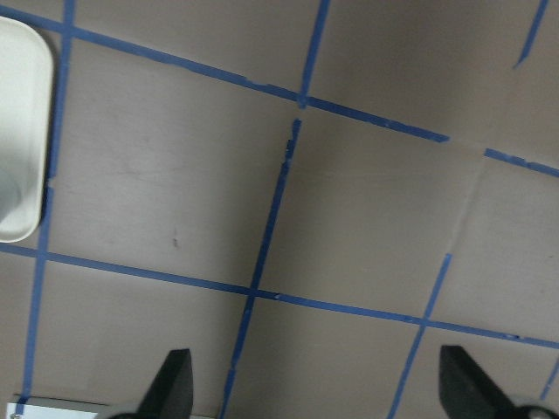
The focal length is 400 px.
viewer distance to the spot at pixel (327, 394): 564 mm
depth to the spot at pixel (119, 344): 494 mm
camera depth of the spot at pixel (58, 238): 447 mm
